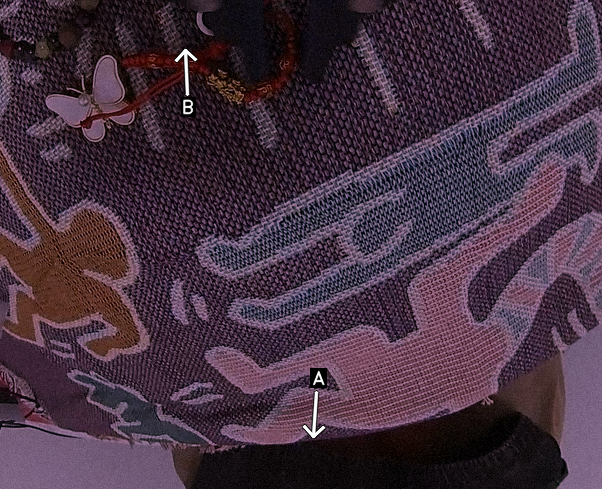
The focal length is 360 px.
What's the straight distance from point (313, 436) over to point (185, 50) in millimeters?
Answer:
Around 255 mm.
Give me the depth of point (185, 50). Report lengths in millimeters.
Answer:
Around 111 mm.
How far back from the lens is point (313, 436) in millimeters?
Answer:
Around 242 mm.
